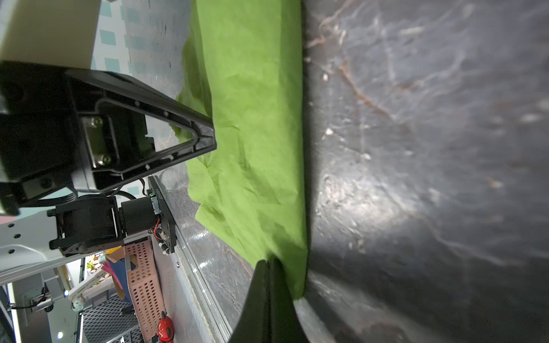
Question: I want to know how far the spot at pixel [233, 118] is from the camera. [m] Roughly is fine. Digits only.
Answer: 0.10

Question: I want to know how far the spot at pixel [390, 137] is from the camera. [m] Roughly is fine. Digits only.
Answer: 0.05

Question: How far off is the spot at pixel [234, 265] from whoever took this picture? [m] Roughly is fine. Digits only.
Answer: 0.15

